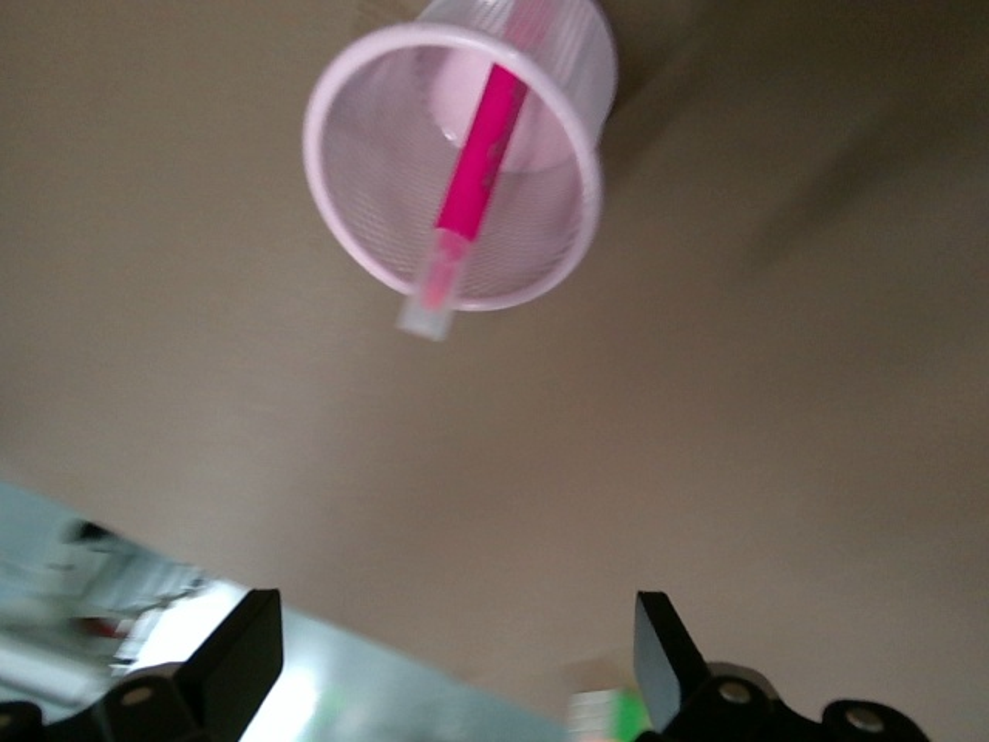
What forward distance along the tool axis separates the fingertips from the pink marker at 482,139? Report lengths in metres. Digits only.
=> 0.036
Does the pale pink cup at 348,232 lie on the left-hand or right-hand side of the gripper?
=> left
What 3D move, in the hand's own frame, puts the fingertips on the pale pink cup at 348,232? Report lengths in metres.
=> left: 0.036; up: 0.104; forward: 0.027
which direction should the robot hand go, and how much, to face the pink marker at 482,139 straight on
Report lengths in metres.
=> right: 0.005; up: 0.134
